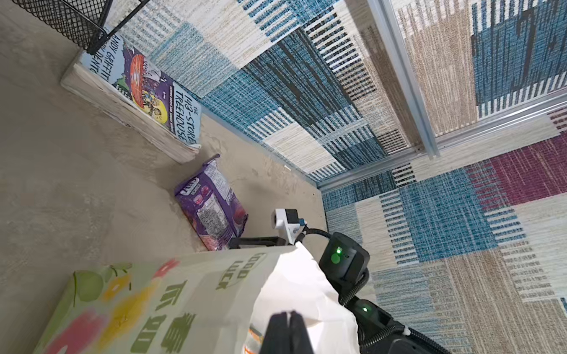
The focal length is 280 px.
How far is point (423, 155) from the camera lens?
2.861 ft

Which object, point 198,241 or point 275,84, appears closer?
point 198,241

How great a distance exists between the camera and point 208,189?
1.563 feet

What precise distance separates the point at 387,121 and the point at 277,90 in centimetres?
32.8

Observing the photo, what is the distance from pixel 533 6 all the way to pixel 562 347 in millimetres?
641

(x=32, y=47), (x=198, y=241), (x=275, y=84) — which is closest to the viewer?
(x=32, y=47)

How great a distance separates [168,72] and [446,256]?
801 millimetres

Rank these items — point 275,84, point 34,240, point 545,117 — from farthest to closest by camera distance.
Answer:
point 545,117 > point 275,84 > point 34,240

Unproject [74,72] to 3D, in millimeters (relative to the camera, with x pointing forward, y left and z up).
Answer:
(347, 259, 121)

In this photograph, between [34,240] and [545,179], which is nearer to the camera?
[34,240]

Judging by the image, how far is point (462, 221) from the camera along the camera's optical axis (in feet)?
2.504

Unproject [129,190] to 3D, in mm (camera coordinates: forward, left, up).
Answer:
(397, 216, -17)

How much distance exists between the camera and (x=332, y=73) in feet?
1.951

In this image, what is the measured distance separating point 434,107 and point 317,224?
1.482 feet

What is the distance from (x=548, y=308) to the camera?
0.621 metres

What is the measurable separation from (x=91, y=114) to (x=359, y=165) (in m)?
0.773

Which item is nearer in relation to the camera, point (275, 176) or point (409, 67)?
point (409, 67)

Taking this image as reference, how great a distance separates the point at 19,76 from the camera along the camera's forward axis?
0.326 metres

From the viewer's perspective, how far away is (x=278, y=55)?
541 millimetres

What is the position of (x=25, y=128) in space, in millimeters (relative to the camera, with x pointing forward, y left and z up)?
(316, 289, 51)

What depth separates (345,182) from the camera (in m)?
0.990

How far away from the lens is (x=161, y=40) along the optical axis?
48.2 cm

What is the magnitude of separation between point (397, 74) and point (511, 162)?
46.5cm
